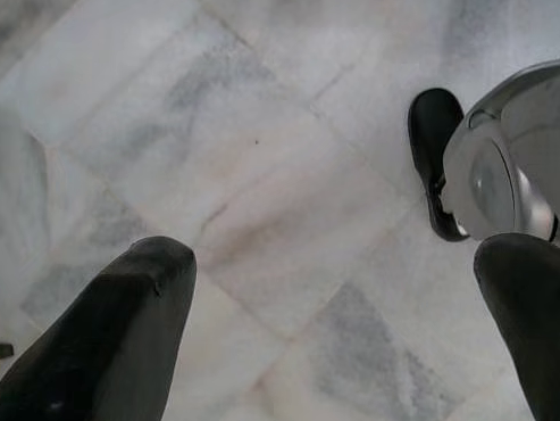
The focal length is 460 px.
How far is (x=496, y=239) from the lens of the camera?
0.101m

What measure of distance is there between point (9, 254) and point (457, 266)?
663mm

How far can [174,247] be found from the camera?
97 millimetres

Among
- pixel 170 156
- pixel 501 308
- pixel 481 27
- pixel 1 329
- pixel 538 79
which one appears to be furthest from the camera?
pixel 1 329

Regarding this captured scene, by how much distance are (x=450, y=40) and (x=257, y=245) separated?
0.368 metres

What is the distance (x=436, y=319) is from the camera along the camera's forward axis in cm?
63.1

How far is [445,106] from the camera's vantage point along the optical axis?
0.566m

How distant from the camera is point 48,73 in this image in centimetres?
66.0

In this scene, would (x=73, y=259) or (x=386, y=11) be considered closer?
(x=386, y=11)

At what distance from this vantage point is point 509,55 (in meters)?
0.555

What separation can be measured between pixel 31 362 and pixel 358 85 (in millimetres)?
575

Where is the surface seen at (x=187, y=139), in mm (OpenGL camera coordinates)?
(-124, 97, -642)

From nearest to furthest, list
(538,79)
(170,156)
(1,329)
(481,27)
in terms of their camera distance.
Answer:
(538,79) < (481,27) < (170,156) < (1,329)

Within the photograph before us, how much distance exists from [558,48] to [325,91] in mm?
290

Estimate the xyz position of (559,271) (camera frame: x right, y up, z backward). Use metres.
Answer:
(0.049, -0.011, -0.077)

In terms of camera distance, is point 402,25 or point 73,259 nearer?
point 402,25

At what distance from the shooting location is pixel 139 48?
0.630 m

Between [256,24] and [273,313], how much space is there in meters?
0.393

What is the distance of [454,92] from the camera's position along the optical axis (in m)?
0.575

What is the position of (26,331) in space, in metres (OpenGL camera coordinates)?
(-0.397, -0.191, -0.745)

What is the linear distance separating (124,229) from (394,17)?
46.8 cm

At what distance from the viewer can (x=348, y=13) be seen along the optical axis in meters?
0.577

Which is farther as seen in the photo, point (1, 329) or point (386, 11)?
point (1, 329)
